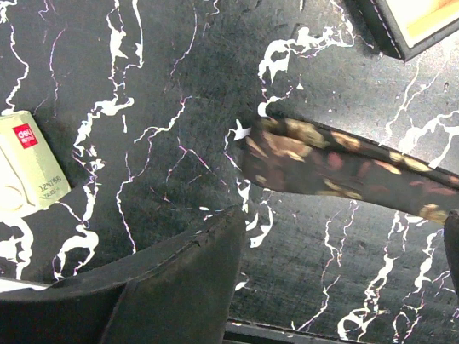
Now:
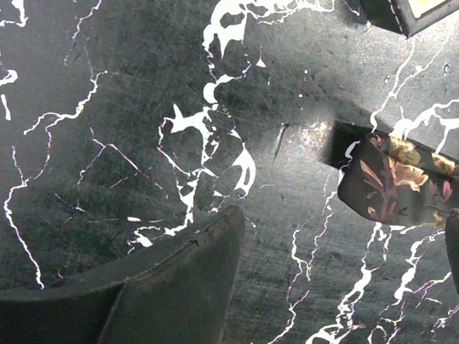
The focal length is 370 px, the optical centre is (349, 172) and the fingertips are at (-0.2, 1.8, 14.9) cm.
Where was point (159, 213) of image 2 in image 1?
[222, 204]
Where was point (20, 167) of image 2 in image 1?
[129, 167]
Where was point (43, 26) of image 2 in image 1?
[153, 67]
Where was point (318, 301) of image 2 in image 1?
[348, 285]
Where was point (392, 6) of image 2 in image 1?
[392, 40]
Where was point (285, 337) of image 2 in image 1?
[320, 318]
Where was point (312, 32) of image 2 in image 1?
[338, 62]
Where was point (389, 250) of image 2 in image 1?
[408, 241]
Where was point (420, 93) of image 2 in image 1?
[425, 106]
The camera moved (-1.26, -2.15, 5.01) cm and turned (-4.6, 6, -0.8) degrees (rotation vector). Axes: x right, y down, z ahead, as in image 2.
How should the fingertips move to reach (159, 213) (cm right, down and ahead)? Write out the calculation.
Same point in image 1: (222, 204)
Lens distortion: small
Without the rotation = (222, 204) rotated by (4.6, -6, 0.8) degrees = (177, 173)
Parallax in y = 173 - 213 = -40 px
Pixels from centre = 173 - 172 = 1 px
Depth = (focal length * move down - pixels from centre * move ahead) / parallax = (370 * (-2.15) - 1 * 5.01) / (-40) = (-795.5 - 5.01) / (-40) = -800.51 / (-40) = 20.0 cm
Right of the camera = (x - centre x) * depth / focal length = (159 - 349) * 20.0 / 370 = -10.3 cm
Down from the camera = (y - centre y) * depth / focal length = (213 - 172) * 20.0 / 370 = 2.2 cm
From the fingertips = (right, down, depth) - fingertips = (-10.3, 2.2, 20.0) - (-0.2, 1.8, 14.9) = (-10.1, 0.4, 5.1) cm
If I closed now, would that point be between the fingertips? no
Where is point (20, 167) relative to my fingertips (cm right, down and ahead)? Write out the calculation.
Same point in image 1: (129, 167)
Lens distortion: small
Without the rotation = (129, 167) rotated by (4.6, -6, 0.8) degrees = (72, 132)
Parallax in x = 72 - 20 = 52 px
Pixels from centre = 72 - 349 = -277 px
Depth = (focal length * move right - pixels from centre * move ahead) / parallax = (370 * (-1.26) - (-277) * 5.01) / 52 = (-466.2 - (-1387.77)) / 52 = 921.57 / 52 = 17.7 cm
Right of the camera ~ -16.0 cm
Down from the camera ~ -0.2 cm
From the fingertips = (right, down, depth) - fingertips = (-16.0, -0.2, 17.7) - (-0.2, 1.8, 14.9) = (-15.8, -2.0, 2.8) cm
If I closed now, would that point be between the fingertips? no
